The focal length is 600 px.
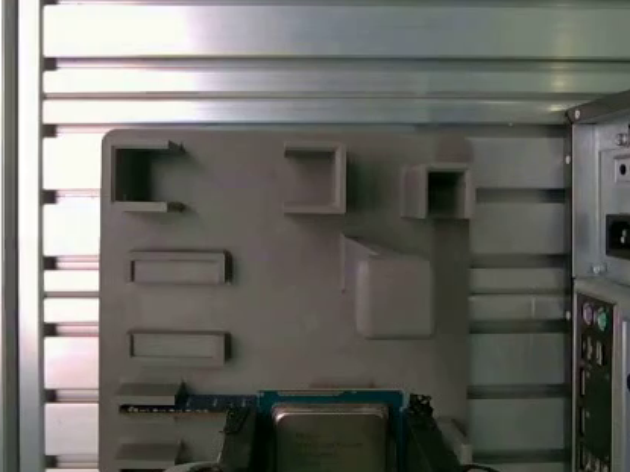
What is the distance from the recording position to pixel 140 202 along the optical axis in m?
0.31

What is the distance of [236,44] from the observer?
1.157ft

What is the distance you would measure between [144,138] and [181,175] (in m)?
0.04

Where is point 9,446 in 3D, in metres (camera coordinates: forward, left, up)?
(0.363, 0.185, -0.127)

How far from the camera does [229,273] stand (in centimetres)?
35.3

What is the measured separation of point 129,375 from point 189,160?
0.13m

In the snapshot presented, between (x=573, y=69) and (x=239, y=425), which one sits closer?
(x=239, y=425)

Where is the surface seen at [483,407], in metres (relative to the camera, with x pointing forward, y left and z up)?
(0.374, -0.102, -0.104)

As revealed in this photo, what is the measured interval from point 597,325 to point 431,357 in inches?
3.66

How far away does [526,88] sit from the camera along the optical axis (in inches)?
14.30

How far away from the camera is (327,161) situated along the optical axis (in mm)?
349

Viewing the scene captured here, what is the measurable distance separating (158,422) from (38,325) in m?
0.09

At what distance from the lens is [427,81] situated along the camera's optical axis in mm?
360

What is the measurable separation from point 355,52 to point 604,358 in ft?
0.73

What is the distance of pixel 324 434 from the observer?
0.15 meters

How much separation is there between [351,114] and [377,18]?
0.197 ft

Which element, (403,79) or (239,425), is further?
(403,79)

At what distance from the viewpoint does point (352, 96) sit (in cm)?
35.9

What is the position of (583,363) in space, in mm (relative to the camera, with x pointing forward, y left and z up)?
(354, -154, -73)

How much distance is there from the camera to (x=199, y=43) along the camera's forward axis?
0.35 m
